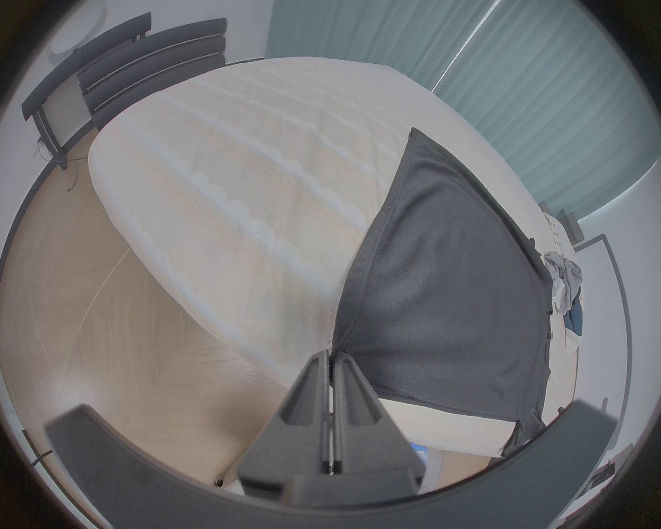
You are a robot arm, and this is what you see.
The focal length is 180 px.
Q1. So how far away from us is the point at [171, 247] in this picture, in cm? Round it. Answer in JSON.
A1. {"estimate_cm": 12}

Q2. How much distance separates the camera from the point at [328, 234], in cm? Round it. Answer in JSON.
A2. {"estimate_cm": 16}

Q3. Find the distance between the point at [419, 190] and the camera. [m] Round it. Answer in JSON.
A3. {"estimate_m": 0.22}

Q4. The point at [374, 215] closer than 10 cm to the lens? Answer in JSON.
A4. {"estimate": false}

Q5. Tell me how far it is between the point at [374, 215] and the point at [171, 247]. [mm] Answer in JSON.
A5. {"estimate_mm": 198}

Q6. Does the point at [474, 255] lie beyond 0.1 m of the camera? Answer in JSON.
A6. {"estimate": true}

